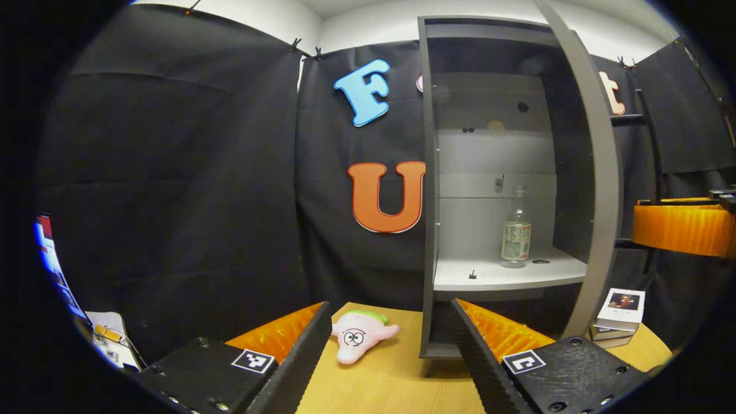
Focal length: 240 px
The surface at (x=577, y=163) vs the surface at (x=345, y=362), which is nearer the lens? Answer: the surface at (x=577, y=163)
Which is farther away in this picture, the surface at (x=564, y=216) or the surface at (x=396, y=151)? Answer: the surface at (x=396, y=151)
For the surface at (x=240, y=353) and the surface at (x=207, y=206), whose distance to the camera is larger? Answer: the surface at (x=207, y=206)
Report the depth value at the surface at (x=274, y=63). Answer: 82.8 centimeters
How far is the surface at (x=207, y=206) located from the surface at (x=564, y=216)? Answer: 104.8 centimeters
